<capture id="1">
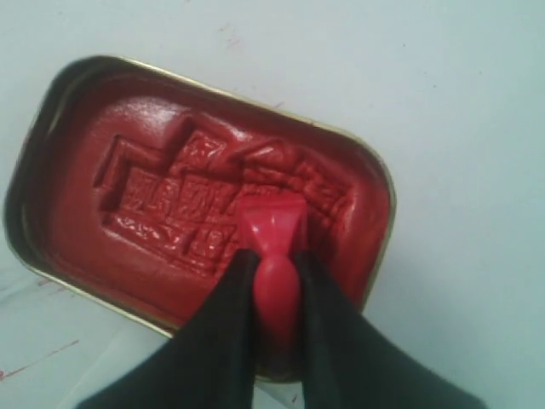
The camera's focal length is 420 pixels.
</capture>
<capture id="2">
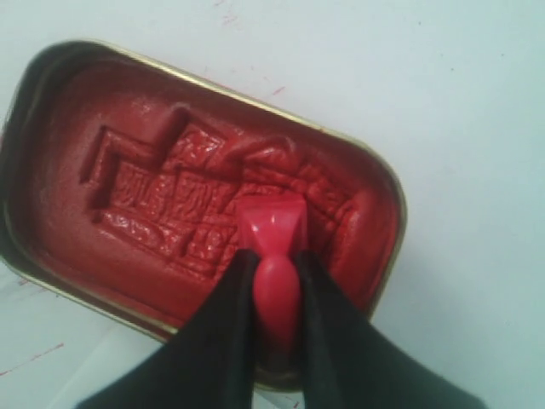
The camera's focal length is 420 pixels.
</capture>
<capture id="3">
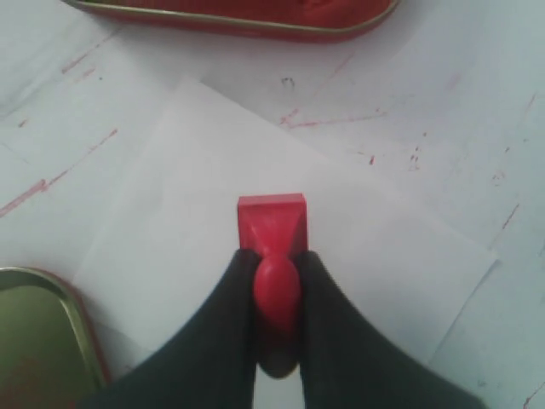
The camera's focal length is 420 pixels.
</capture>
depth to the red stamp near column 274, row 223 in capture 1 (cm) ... 11
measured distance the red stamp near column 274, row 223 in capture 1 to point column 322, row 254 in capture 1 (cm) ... 4
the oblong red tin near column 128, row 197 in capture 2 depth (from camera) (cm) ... 15
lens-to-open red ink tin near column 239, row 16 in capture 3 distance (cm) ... 16
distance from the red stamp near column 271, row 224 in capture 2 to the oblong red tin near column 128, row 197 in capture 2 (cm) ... 7
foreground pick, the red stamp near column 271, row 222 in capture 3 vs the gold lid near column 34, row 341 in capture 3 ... red stamp
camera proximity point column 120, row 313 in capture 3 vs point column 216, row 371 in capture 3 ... point column 216, row 371 in capture 3
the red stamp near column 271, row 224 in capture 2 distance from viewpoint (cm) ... 11
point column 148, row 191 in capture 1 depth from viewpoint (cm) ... 16
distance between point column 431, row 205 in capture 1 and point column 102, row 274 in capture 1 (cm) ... 14
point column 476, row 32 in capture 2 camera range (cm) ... 17
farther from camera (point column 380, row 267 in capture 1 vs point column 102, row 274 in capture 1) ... point column 380, row 267 in capture 1
